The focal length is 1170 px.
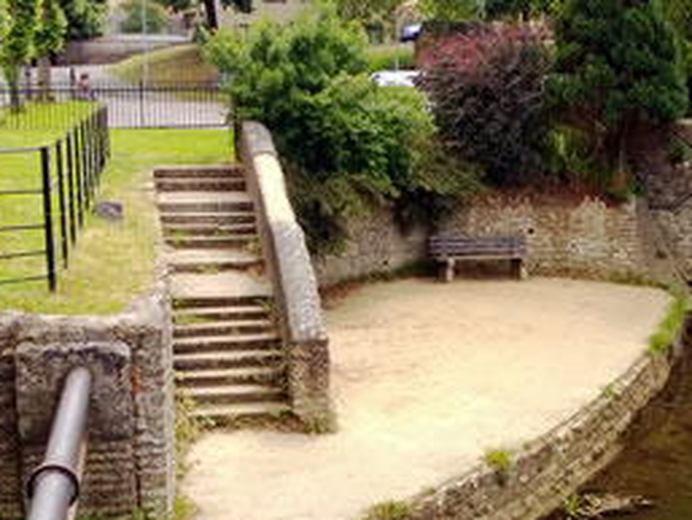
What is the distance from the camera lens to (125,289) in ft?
33.4

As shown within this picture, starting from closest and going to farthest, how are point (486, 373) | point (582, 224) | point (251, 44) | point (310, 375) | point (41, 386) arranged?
point (41, 386) < point (310, 375) < point (486, 373) < point (251, 44) < point (582, 224)

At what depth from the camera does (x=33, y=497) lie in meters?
6.84

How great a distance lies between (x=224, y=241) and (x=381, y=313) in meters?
2.87

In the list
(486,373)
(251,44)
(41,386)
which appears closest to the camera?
(41,386)

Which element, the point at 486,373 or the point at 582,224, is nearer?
the point at 486,373

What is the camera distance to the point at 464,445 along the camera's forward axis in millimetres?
11522

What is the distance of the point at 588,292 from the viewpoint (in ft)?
64.5

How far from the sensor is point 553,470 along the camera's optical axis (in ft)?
39.5

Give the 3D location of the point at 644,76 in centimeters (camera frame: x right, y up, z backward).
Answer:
(518, 317, -2014)

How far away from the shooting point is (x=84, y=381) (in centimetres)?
839

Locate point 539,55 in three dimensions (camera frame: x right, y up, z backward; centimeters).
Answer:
(342, 360, -2054)

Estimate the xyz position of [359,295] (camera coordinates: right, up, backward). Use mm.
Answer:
(220, -560, -18638)

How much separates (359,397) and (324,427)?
55.7 inches

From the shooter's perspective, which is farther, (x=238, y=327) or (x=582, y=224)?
(x=582, y=224)

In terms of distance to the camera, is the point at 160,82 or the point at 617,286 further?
the point at 160,82

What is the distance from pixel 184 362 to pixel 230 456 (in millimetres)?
1801

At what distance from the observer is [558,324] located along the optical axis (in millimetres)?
17062

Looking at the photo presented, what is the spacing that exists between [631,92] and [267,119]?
6.68m

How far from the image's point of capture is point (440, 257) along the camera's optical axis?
791 inches

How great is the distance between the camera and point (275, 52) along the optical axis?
17322 millimetres

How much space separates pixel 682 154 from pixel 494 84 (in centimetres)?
367

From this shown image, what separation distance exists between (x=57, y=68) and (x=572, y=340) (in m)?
37.1
